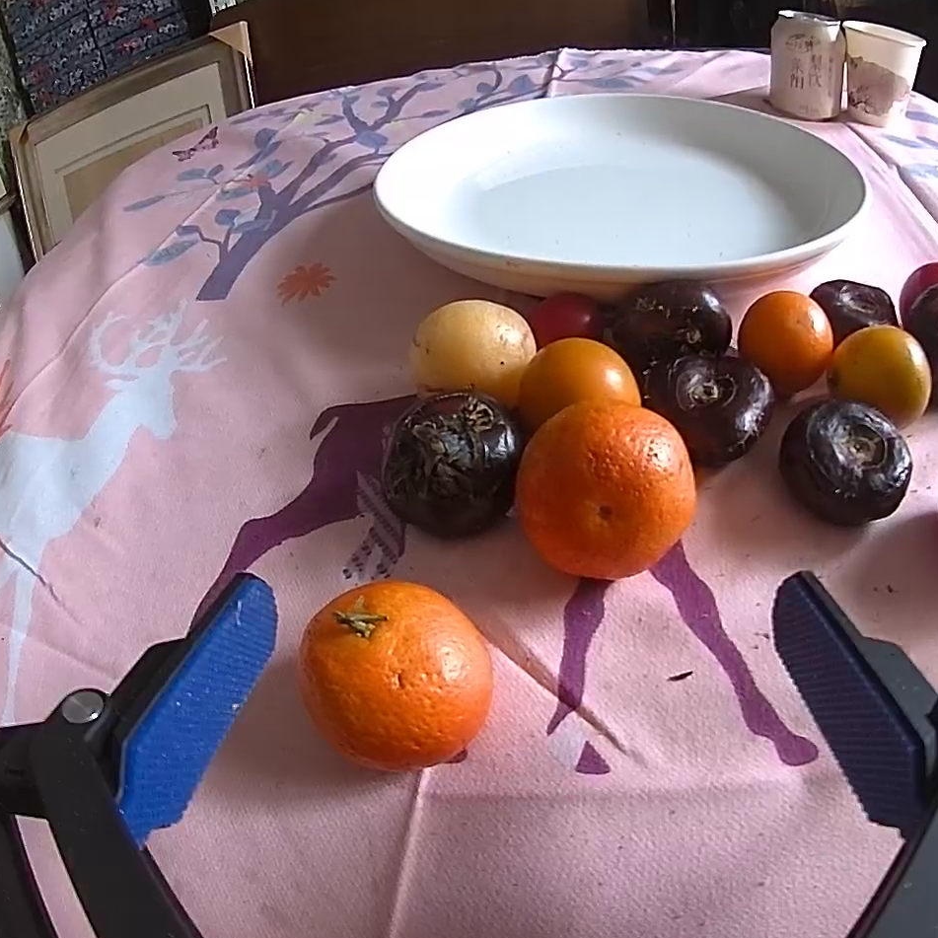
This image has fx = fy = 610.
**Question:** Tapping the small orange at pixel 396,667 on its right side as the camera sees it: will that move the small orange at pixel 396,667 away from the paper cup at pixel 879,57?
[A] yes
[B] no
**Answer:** A

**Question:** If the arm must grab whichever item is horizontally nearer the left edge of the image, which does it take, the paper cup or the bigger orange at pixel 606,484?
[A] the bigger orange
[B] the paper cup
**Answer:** A

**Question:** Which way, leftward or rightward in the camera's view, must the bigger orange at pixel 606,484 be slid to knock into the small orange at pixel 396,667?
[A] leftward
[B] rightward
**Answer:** A

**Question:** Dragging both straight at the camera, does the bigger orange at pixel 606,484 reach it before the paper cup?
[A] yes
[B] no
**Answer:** A

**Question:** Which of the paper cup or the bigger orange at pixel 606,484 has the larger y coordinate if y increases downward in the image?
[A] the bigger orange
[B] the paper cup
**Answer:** A

